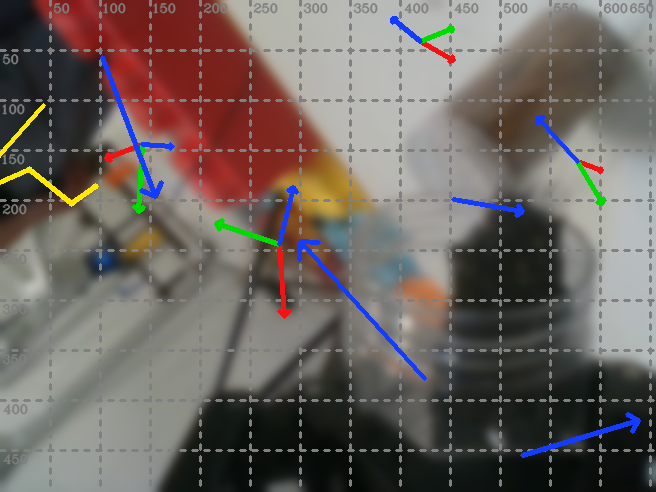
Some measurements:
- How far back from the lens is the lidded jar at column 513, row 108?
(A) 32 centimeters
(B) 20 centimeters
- (A)
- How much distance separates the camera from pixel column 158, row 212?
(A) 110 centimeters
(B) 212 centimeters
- (B)
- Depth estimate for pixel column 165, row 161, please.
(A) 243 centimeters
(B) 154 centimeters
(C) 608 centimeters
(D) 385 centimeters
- (B)
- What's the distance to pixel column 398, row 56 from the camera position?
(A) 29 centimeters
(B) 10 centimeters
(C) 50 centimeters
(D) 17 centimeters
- (C)
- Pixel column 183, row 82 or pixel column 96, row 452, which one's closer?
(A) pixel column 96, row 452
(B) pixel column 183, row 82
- (B)
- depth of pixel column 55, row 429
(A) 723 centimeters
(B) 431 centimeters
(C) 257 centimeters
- (C)
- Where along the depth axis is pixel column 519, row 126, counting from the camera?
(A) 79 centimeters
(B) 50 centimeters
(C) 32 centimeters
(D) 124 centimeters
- (C)
